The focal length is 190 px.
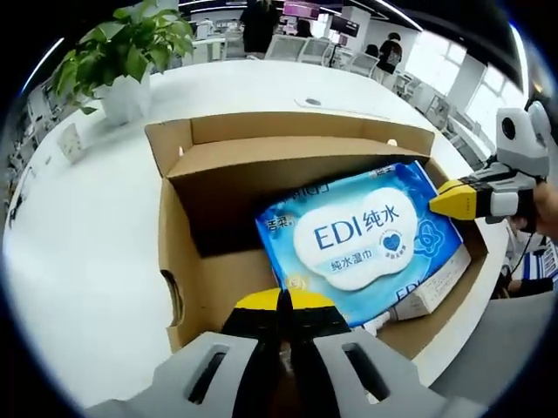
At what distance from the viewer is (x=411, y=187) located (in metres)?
0.141

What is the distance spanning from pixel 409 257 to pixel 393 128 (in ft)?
0.686

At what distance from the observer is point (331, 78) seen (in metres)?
0.620

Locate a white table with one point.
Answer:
[78, 261]

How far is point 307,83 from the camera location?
0.515 metres

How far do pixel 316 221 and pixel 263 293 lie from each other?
0.071m

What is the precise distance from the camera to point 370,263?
0.405 feet

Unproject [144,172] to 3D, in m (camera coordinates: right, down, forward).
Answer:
(-0.213, -0.051, 0.215)

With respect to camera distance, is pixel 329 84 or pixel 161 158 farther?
pixel 329 84

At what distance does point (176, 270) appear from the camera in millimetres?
87

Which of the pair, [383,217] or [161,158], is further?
[383,217]

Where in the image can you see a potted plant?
(122,52)

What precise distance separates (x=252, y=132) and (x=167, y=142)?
148mm

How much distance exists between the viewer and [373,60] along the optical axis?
6.705 ft

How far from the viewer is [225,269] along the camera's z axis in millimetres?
161

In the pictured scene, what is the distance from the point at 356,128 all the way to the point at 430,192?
21.9cm

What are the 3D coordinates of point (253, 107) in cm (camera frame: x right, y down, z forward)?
(-6.9, -21.3, 35.1)

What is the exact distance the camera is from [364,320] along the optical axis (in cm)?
11.2
